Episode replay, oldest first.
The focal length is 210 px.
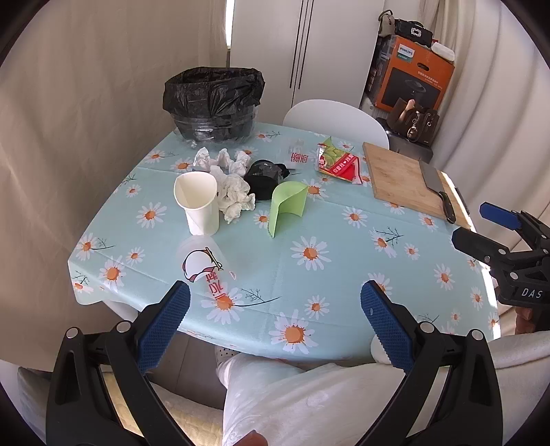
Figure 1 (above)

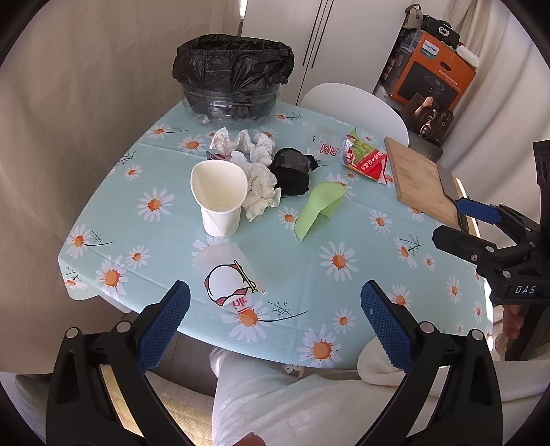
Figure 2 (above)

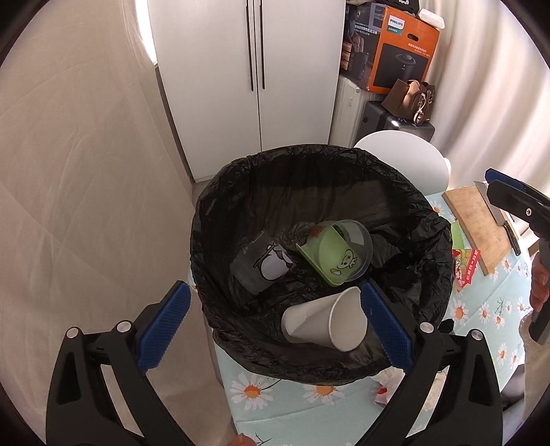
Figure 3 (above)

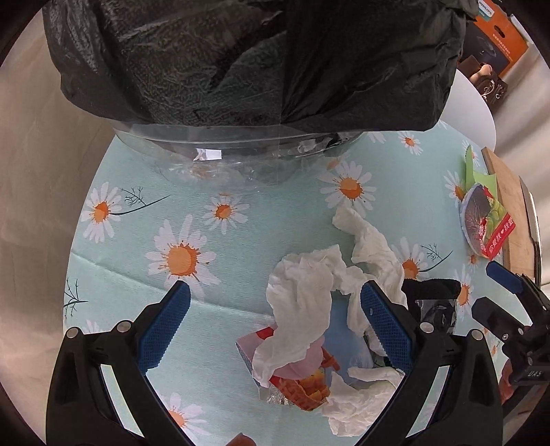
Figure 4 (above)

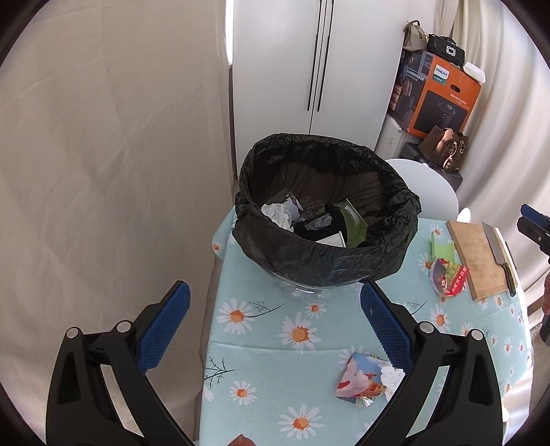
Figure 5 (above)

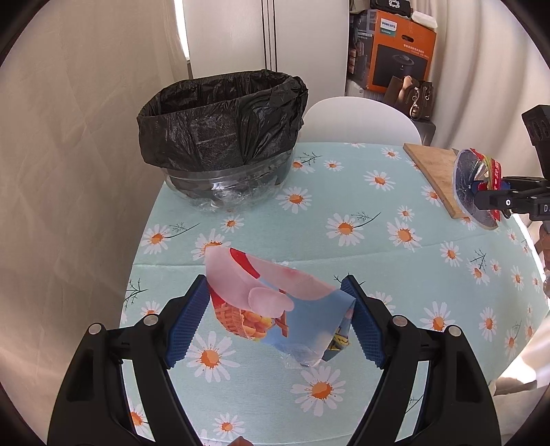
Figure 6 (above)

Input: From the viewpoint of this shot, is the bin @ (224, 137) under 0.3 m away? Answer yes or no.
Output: yes
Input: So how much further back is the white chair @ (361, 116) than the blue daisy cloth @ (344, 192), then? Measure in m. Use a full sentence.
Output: The white chair @ (361, 116) is more remote from the camera than the blue daisy cloth @ (344, 192) by 0.175 m.
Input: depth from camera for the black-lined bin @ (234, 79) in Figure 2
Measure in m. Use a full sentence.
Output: The black-lined bin @ (234, 79) in Figure 2 appears at a camera distance of 0.298 m.
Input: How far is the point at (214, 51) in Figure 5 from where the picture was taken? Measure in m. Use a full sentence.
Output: In camera coordinates, the point at (214, 51) in Figure 5 has a depth of 0.646 m.
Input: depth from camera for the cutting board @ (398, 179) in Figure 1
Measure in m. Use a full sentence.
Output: Measured from the camera, the cutting board @ (398, 179) in Figure 1 is 0.485 m away.
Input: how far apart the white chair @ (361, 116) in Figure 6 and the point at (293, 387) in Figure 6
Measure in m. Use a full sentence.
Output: Measured in 3D, the distance from the white chair @ (361, 116) in Figure 6 to the point at (293, 387) in Figure 6 is 0.660 m.
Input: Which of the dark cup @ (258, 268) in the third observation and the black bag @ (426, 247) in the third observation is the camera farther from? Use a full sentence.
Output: Of the dark cup @ (258, 268) in the third observation and the black bag @ (426, 247) in the third observation, the one sitting further away is the dark cup.
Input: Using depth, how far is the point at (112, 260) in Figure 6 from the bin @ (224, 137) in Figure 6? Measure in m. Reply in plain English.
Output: Straight-line distance, the point at (112, 260) in Figure 6 to the bin @ (224, 137) in Figure 6: 0.480 m.
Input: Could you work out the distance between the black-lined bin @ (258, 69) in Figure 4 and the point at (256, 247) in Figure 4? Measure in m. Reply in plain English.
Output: Straight-line distance, the black-lined bin @ (258, 69) in Figure 4 to the point at (256, 247) in Figure 4: 0.134 m.
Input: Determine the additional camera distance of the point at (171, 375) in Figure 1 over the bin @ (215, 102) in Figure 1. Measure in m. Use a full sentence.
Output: Taking the bin @ (215, 102) in Figure 1 as the reference, the point at (171, 375) in Figure 1 is farther away by 0.332 m.
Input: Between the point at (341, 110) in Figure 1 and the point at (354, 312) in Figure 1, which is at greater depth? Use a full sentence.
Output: Depth comparison of the point at (341, 110) in Figure 1 and the point at (354, 312) in Figure 1: the farther is the point at (341, 110) in Figure 1.
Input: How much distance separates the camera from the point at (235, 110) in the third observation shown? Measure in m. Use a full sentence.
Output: Along the camera's viewing axis, the point at (235, 110) in the third observation shown is 1.070 m out.
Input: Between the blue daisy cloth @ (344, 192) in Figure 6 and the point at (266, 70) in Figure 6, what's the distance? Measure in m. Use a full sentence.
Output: Measured point to point, the blue daisy cloth @ (344, 192) in Figure 6 and the point at (266, 70) in Figure 6 are 0.266 m apart.
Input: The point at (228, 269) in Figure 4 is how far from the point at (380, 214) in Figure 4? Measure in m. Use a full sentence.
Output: The distance separating the point at (380, 214) in Figure 4 and the point at (228, 269) in Figure 4 is roughly 0.143 m.
